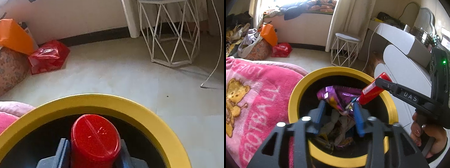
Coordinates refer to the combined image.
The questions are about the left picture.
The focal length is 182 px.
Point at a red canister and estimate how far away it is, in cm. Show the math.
Position in the image: (94, 154)
Endpoints: (71, 153), (119, 154)
Size in the image = √((119 - 71)² + (154 - 153)²) = 48 px
Physical size ≈ 2.8 cm
Depth = focal length × physical size / size in the image = 182 × 2.8 / 48 = 10.6 cm
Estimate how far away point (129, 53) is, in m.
1.231
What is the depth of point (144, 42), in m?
1.256
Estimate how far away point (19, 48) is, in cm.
142.5
